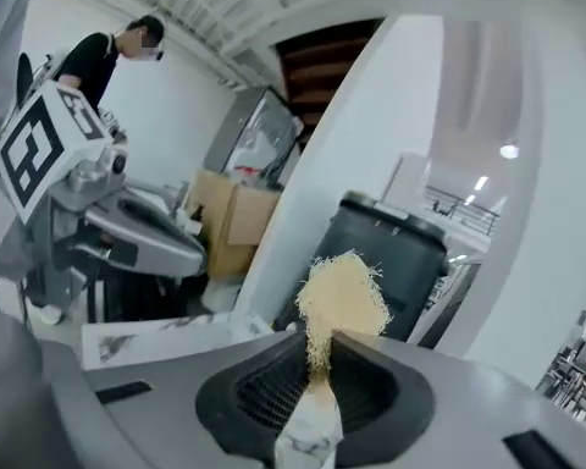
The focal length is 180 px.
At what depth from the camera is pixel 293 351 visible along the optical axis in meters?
0.09

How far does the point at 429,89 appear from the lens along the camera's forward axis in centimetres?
160.9

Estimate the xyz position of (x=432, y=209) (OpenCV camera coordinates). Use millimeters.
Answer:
(4302, -815, 4720)

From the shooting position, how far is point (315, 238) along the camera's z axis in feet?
3.81

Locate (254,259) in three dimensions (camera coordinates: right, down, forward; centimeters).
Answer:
(-20.6, 13.3, 97.8)

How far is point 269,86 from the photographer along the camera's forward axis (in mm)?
1401

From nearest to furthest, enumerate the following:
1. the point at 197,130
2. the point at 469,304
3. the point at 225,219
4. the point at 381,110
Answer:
the point at 469,304 → the point at 225,219 → the point at 381,110 → the point at 197,130

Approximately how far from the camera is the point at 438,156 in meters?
3.73

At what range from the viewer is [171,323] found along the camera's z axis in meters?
0.39

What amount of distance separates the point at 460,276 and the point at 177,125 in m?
3.92

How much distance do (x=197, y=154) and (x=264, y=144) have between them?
2098 millimetres

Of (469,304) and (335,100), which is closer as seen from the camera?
(469,304)

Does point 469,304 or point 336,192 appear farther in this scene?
point 336,192

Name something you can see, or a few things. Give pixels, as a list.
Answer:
- person [97, 51]

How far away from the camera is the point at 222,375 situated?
0.06 meters

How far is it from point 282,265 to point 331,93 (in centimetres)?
205.6

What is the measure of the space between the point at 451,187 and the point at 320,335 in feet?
21.23

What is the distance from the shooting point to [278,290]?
3.606 ft
